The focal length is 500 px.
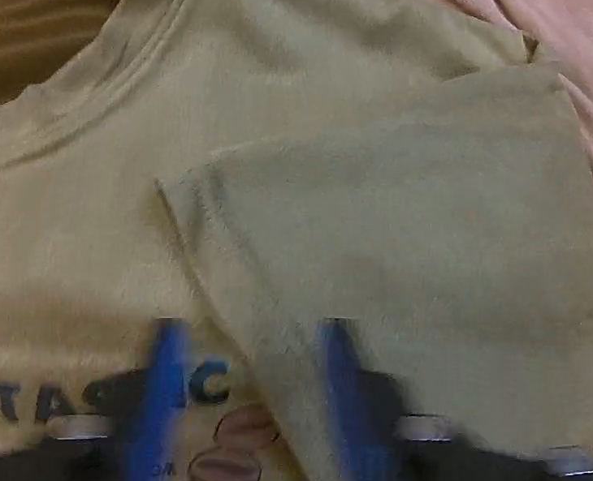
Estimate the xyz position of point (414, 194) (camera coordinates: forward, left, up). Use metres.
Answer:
(0.175, -0.042, 0.016)

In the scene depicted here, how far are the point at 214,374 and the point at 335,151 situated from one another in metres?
0.085

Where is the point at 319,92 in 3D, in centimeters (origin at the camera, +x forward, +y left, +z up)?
(17.7, -0.9, 5.4)

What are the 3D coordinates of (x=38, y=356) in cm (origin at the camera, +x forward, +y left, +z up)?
(13.0, 7.5, -3.6)

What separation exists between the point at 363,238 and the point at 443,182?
41mm

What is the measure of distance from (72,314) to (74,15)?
11.2 cm

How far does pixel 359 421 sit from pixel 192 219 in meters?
0.089

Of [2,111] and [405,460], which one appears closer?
[405,460]

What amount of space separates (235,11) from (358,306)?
11.8 centimetres

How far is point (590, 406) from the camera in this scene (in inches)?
6.68

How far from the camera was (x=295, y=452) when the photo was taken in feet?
0.458

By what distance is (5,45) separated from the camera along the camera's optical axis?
6.01 inches

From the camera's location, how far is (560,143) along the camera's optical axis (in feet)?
0.670

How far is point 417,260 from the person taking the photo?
16.8cm

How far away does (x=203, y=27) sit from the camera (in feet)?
0.563

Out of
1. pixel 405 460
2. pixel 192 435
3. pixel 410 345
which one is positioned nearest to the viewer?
pixel 405 460

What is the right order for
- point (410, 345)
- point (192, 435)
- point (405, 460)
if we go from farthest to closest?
point (410, 345) > point (192, 435) > point (405, 460)

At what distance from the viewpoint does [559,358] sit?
0.563ft

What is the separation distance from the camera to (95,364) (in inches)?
5.29

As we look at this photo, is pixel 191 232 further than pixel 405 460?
Yes

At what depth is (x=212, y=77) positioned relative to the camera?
0.550 feet

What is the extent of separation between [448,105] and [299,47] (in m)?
0.065

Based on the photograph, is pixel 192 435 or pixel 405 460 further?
pixel 192 435
